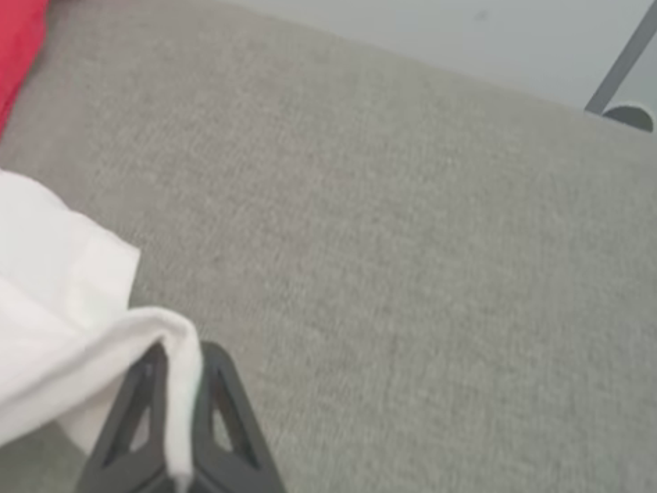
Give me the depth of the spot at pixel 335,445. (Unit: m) 0.179 m
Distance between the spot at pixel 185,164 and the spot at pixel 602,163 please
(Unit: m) 0.185 m
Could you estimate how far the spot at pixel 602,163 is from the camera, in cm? 32.5 cm
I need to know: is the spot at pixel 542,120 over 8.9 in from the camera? Yes
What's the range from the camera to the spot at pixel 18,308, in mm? 126 mm
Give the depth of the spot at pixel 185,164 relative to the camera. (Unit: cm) 23.8 cm
